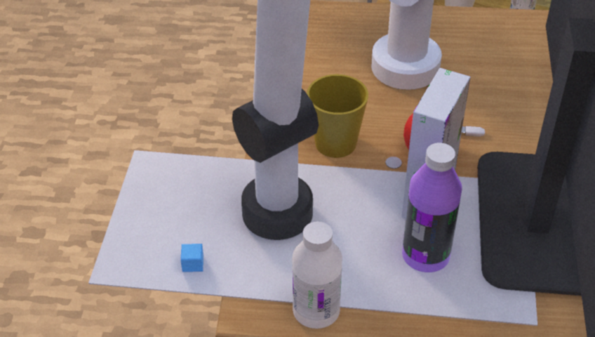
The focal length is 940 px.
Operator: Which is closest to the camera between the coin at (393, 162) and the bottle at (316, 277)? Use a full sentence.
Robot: Looking at the coin at (393, 162) and the bottle at (316, 277), what sits nearer the lens is the bottle.
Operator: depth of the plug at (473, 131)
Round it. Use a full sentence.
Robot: The image puts the plug at (473, 131) at a depth of 49 inches.
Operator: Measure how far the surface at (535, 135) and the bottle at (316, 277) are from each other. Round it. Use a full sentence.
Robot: The segment joining the surface at (535, 135) and the bottle at (316, 277) has a length of 17 inches.
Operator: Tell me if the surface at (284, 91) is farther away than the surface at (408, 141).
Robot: No
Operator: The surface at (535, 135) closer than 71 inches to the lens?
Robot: Yes
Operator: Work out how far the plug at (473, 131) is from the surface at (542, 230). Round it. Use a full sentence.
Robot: Measured point to point, the plug at (473, 131) and the surface at (542, 230) are 8 inches apart.
